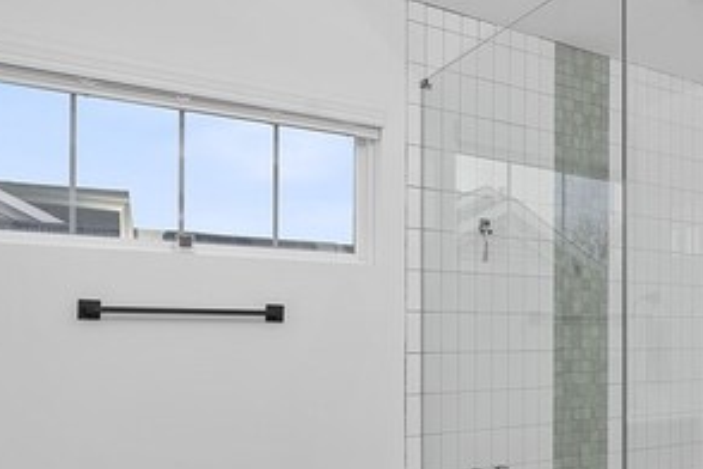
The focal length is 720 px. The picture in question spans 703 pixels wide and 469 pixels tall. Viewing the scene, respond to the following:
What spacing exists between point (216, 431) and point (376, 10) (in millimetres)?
1526

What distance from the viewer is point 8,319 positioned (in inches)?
84.8

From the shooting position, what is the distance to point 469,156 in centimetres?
244

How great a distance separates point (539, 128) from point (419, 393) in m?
1.03

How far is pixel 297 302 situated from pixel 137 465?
0.68m

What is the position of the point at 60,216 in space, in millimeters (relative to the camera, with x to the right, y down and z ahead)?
(-803, -33, 2300)

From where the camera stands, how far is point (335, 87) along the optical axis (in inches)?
102

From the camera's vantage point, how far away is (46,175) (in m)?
2.32

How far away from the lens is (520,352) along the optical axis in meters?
2.23

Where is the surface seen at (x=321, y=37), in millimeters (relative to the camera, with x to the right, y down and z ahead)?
(-75, -646, 2592)

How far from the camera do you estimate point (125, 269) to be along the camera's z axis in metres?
2.28

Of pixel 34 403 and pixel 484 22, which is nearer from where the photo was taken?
pixel 34 403

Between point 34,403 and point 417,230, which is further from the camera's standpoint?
point 417,230

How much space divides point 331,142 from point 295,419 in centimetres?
97

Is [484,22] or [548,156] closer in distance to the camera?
[548,156]

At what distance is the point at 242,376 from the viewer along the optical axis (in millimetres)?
2362

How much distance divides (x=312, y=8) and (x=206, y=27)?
0.36m

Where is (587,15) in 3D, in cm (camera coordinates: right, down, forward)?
(67, -62, 204)

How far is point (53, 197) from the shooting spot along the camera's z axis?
231 cm

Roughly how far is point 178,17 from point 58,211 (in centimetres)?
68

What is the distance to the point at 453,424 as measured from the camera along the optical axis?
2.43 m
